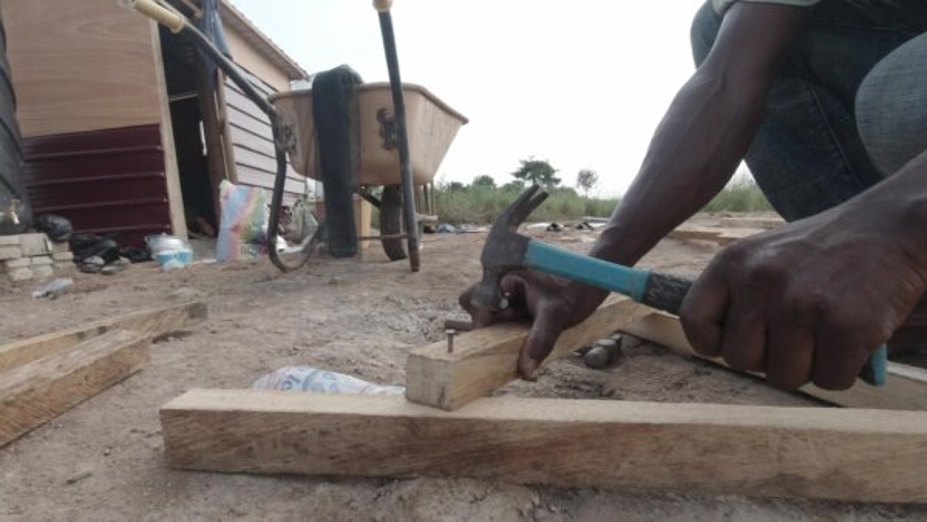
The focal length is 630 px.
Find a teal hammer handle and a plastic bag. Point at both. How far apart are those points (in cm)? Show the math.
Teal hammer handle: at (649, 291), depth: about 51.1 cm
Plastic bag: at (322, 382), depth: about 69.0 cm
Offset in the image plane: about 32.7 cm
Depth offset = 69.0 - 51.1 = 17.9 cm
Straight-line distance = sqrt(offset in the image plane^2 + depth offset^2) = sqrt(32.7^2 + 17.9^2) = 37.3 cm
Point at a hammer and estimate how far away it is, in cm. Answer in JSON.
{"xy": [590, 272], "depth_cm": 52.9}
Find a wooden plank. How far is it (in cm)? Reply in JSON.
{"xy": [499, 357], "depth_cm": 58.6}
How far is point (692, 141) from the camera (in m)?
0.635
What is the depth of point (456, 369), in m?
0.536
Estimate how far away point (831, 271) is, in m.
0.422
